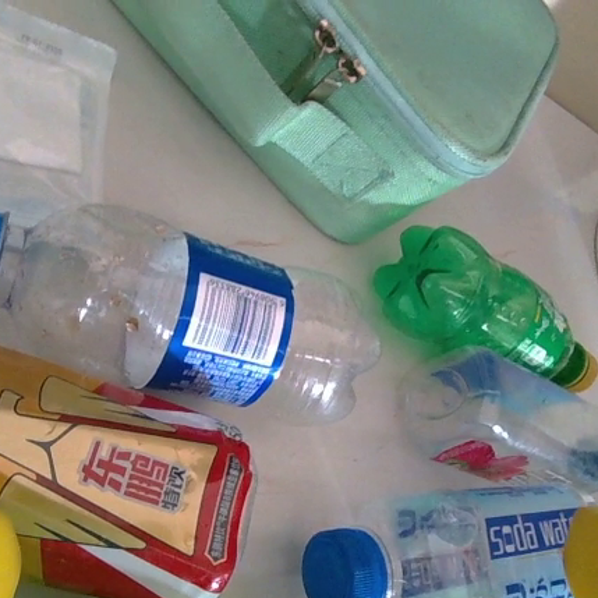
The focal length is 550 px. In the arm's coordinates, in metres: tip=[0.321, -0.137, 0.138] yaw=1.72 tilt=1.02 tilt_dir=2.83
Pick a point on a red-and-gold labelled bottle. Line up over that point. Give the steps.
Red-and-gold labelled bottle: at (87, 488)
Where the gripper would land: (142, 551)
Error right in the image ≈ -0.016 m
Error up in the image ≈ 0.015 m
Image right, in the arm's axes = (cos(yaw), sin(yaw)) = (cos(1.72), sin(1.72)) = (-0.149, 0.989)
Image up, in the arm's axes = (-sin(yaw), cos(yaw)) = (-0.989, -0.149)
Move = error right × image right + error up × image up = -0.016 × (-0.149, 0.989) + 0.015 × (-0.989, -0.149) = (-0.012, -0.018) m
New position = tip + move = (0.321, -0.137) + (-0.012, -0.018) = (0.309, -0.155) m
Length of the move = √((-0.012)² + (-0.018)²) = 0.022 m
Lined up already (within 0.02 m)? 0.022 ≥ 0.02, so no
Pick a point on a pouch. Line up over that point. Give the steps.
Pouch: at (392, 84)
Where the gripper would land: (142, 551)
Error right in the image ≈ 0.073 m
Error up in the image ≈ 0.177 m
Image right, in the arm's axes = (cos(yaw), sin(yaw)) = (cos(1.72), sin(1.72)) = (-0.149, 0.989)
Image up, in the arm's axes = (-sin(yaw), cos(yaw)) = (-0.989, -0.149)
Move = error right × image right + error up × image up = 0.073 × (-0.149, 0.989) + 0.177 × (-0.989, -0.149) = (-0.186, 0.046) m
New position = tip + move = (0.321, -0.137) + (-0.186, 0.046) = (0.135, -0.091) m
Length of the move = √((-0.186)² + 0.046²) = 0.192 m
Lined up already (within 0.02 m)? 0.192 ≥ 0.02, so no
